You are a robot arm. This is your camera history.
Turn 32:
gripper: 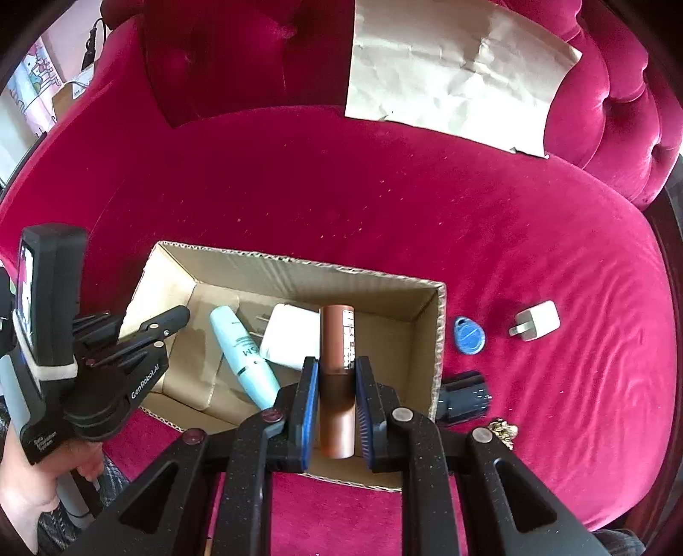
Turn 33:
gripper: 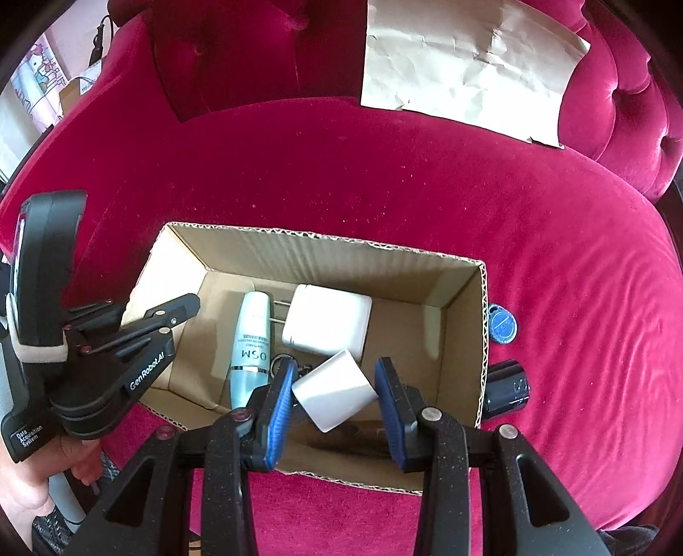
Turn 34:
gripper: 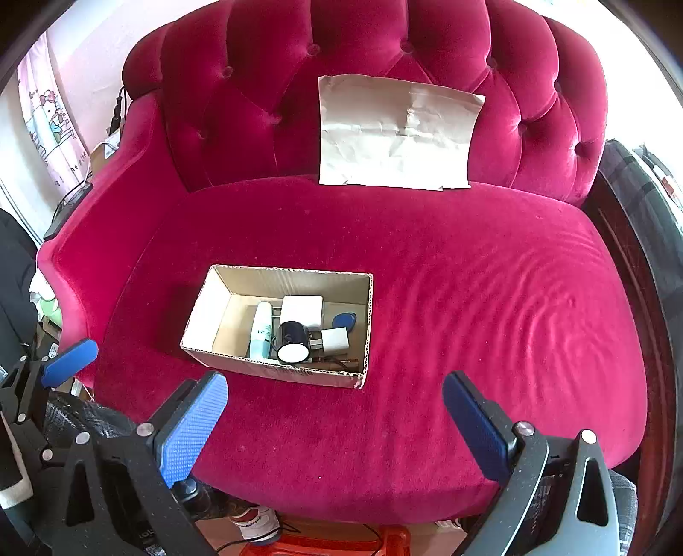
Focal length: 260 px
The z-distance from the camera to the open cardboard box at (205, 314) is 30.4 cm.
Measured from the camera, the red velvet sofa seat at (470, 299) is 33.2 cm away.
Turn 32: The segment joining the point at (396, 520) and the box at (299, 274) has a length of 20.4 cm.
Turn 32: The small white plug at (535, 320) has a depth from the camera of 16.7 cm.
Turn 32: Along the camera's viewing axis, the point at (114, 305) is 21.6 cm out.
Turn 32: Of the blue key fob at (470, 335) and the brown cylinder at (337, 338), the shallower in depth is the brown cylinder.
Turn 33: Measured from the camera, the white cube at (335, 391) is 10.3 cm away.
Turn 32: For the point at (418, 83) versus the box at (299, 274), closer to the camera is the box at (299, 274).
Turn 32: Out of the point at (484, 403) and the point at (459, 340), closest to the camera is the point at (484, 403).
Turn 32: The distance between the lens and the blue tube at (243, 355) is 17.3 cm.
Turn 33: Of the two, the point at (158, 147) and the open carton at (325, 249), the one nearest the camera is the open carton at (325, 249).
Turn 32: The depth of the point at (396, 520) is 14.9 cm.
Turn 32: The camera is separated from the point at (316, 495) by 15.9 cm.
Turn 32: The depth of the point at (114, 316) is 15.1 cm.
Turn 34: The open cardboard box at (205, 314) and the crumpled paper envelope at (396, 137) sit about 45.3 cm from each other.
